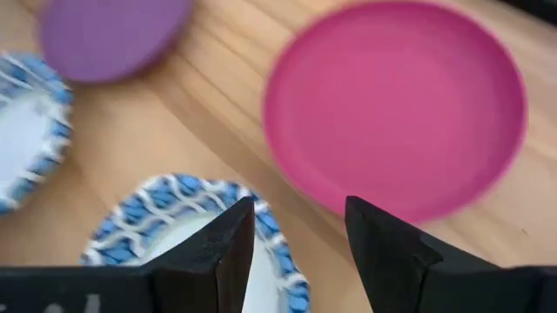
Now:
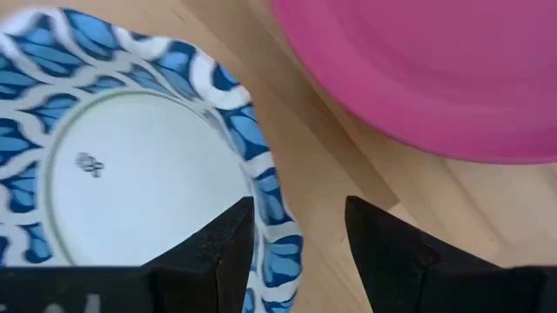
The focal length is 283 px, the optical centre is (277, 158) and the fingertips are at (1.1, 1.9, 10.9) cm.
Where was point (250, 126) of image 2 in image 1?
[272, 218]
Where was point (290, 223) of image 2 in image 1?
[300, 273]
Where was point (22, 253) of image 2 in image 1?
out of view
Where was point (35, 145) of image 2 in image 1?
[135, 255]
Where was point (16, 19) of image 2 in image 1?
[150, 181]
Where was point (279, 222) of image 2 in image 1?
[294, 272]
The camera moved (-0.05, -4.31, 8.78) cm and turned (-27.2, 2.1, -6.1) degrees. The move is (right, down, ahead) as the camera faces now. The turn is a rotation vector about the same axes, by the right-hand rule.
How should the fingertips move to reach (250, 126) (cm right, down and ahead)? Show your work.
Same point in image 1: (272, 218)
Lens distortion: small
Corrected for the turn = (272, 218) rotated by (27.2, -2.1, 6.1) degrees = (262, 80)
Disparity in y = 80 - 126 = -46 px
Pixels from centre = 80 - 158 = -78 px
Depth = (focal length * move down - pixels from centre * move ahead) / disparity = (283 * (-4.31) - (-78) * 8.78) / (-46) = (-1219.73 - (-684.84)) / (-46) = -534.89 / (-46) = 11.6 cm
Right of the camera = (x - centre x) * depth / focal length = (250 - 277) * 11.6 / 283 = -1.1 cm
Down from the camera = (y - centre y) * depth / focal length = (126 - 158) * 11.6 / 283 = -1.3 cm
Offset = (right, down, depth) - fingertips = (-1.1, -1.3, 11.6) - (1.1, 1.9, 10.9) = (-2.2, -3.2, 0.7) cm
Between the fingers? no
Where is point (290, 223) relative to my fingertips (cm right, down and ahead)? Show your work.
Same point in image 1: (300, 273)
Lens distortion: small
Corrected for the turn = (300, 273) rotated by (27.2, -2.1, 6.1) degrees = (284, 134)
Disparity in y = 134 - 223 = -89 px
Pixels from centre = 134 - 158 = -24 px
Depth = (focal length * move down - pixels from centre * move ahead) / disparity = (283 * (-4.31) - (-24) * 8.78) / (-89) = (-1219.73 - (-210.72)) / (-89) = -1009.01 / (-89) = 11.3 cm
Right of the camera = (x - centre x) * depth / focal length = (290 - 277) * 11.3 / 283 = 0.5 cm
Down from the camera = (y - centre y) * depth / focal length = (223 - 158) * 11.3 / 283 = 2.6 cm
Offset = (right, down, depth) - fingertips = (0.5, 2.6, 11.3) - (1.1, 1.9, 10.9) = (-0.6, 0.7, 0.4) cm
Between the fingers? yes
